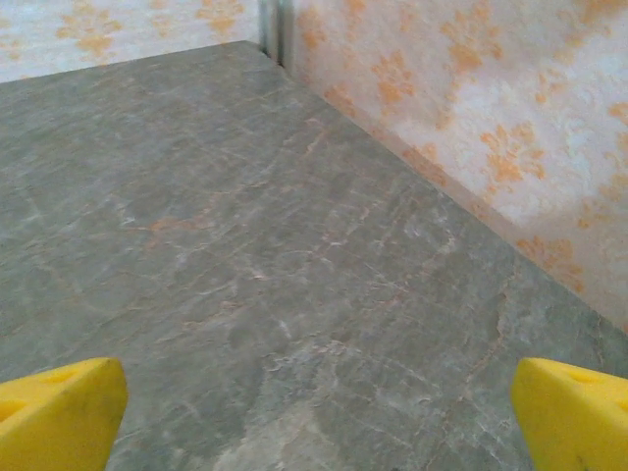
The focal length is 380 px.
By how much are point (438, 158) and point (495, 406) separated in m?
0.232

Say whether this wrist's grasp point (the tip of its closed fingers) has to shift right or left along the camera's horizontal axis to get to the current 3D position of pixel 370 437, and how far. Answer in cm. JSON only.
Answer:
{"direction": "right", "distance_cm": 2.5}

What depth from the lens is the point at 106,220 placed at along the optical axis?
0.262 metres

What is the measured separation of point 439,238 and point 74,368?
24.0cm

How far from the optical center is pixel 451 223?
0.288 m

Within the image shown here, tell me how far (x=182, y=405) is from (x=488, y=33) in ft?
1.028

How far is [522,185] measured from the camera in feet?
0.986

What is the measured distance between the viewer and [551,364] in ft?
0.275

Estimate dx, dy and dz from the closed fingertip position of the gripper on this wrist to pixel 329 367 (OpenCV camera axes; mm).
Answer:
(6, 37, 111)

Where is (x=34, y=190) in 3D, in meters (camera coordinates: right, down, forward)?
(-0.205, -0.030, 0.275)

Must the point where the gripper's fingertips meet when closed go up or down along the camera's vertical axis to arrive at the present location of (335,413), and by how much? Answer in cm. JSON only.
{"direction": "down", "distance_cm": 5.4}

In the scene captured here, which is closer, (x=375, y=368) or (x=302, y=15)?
(x=375, y=368)

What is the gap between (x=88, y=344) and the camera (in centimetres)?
20.2

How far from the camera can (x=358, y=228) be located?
0.908 ft

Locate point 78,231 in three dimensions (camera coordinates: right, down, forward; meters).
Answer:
(-0.160, -0.001, 0.254)

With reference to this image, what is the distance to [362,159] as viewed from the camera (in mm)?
334

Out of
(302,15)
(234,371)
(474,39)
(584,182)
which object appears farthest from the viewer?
(302,15)

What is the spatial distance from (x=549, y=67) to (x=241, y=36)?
37.0 cm

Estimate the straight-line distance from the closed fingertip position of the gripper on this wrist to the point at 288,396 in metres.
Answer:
0.111

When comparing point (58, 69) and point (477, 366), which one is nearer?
point (477, 366)

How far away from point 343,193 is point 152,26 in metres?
0.307

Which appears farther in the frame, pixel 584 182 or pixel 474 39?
pixel 474 39

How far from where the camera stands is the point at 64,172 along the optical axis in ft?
0.954

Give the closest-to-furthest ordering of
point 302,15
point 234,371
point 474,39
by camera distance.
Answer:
1. point 234,371
2. point 474,39
3. point 302,15

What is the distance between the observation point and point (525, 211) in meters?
0.306

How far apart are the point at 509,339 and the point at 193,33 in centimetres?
45.4

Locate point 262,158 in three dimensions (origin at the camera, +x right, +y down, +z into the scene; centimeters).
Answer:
(-4.7, -6.2, 32.3)
